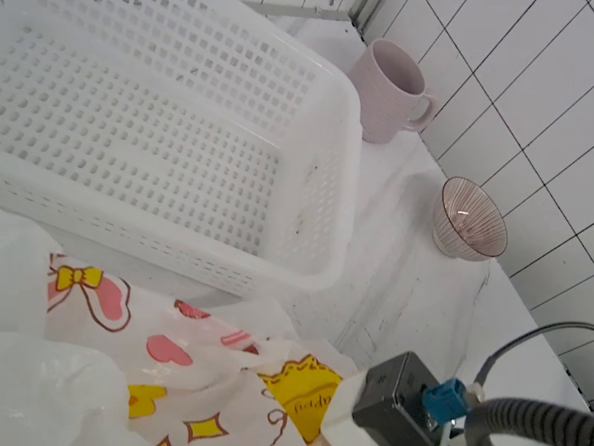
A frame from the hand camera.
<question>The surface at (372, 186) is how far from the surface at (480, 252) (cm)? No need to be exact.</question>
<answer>They're about 16 cm apart.</answer>
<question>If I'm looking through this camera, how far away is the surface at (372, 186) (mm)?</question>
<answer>It's roughly 616 mm from the lens.</answer>
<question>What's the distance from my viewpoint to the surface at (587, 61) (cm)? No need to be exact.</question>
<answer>Estimated at 59 cm.</answer>
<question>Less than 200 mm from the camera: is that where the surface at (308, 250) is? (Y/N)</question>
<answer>N</answer>
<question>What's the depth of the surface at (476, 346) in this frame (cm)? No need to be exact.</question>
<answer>Maybe 55 cm.</answer>
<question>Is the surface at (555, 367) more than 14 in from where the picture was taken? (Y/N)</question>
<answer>Y</answer>
